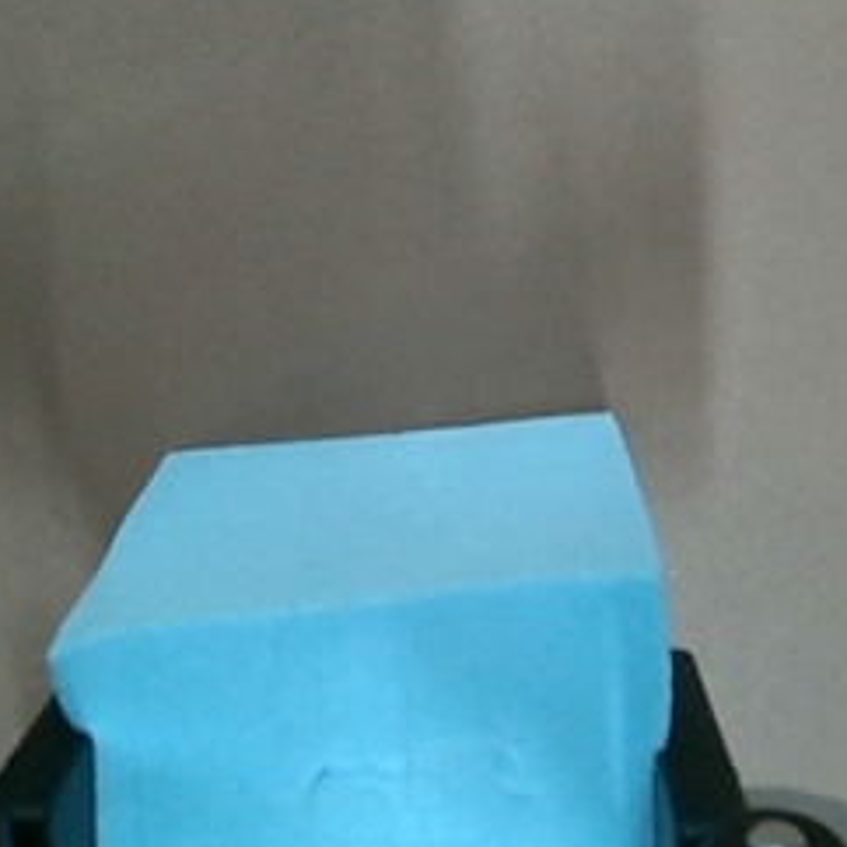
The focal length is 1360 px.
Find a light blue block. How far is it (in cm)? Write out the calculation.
Position in the image: (365, 670)
Opposite edges: (100, 786), (661, 734)
Apparent size = sqrt((661 - 100)**2 + (786 - 734)**2) = 563 px
Physical size ~ 5.4 cm
Distance from the camera = focal length * physical size / apparent size = 1360 * 5.4 / 563 = 13.0 cm
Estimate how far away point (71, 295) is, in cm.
17.7
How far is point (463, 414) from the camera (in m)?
0.18
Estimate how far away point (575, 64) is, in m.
0.18
